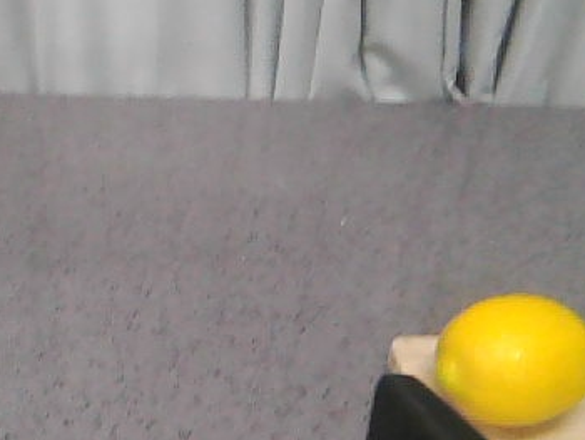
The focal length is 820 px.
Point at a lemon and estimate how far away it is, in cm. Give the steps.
Position in the image: (517, 357)
Endpoints: (516, 293), (516, 425)
Size in the image = 425 - 293 = 132 px
Physical size ≈ 6.7 cm
Distance from the camera = focal length × physical size / size in the image = 820 × 6.7 / 132 = 41.6 cm
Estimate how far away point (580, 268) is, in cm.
58.7
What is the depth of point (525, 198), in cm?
65.7
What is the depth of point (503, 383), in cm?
40.7
